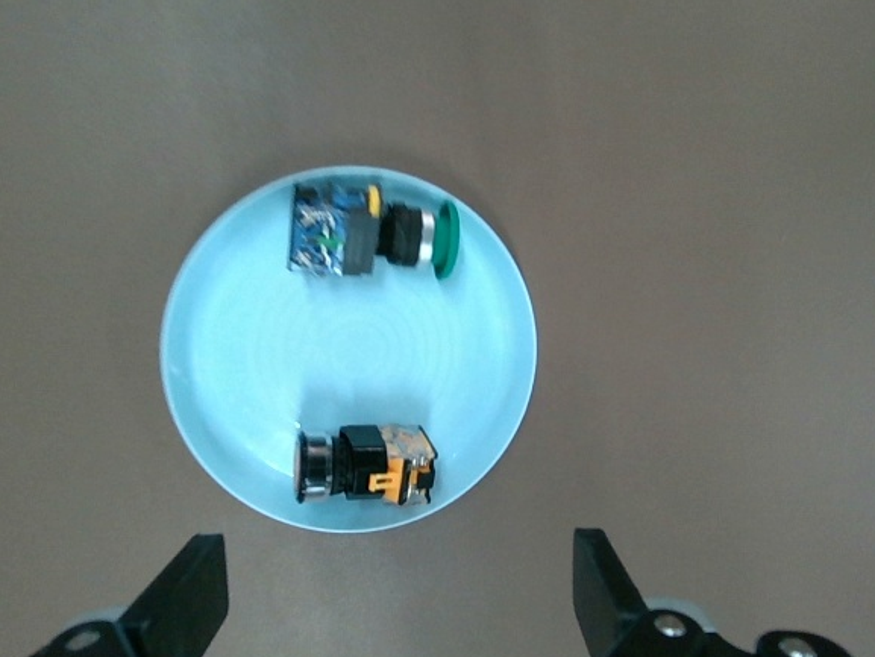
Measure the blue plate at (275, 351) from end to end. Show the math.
True size ≈ 18.5 cm
Edge pixels: (161, 349), (536, 349)
Size in the image = 536 - 161 = 375 px
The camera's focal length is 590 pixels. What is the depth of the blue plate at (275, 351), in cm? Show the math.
Distance = focal length × true size / size in the image = 590 × 18.5 / 375 = 29.1 cm
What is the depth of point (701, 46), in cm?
31.9
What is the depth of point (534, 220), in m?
0.317
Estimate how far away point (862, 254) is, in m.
0.355
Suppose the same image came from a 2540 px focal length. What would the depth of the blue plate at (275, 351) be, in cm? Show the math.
Distance = focal length × true size / size in the image = 2540 × 18.5 / 375 = 125.3 cm
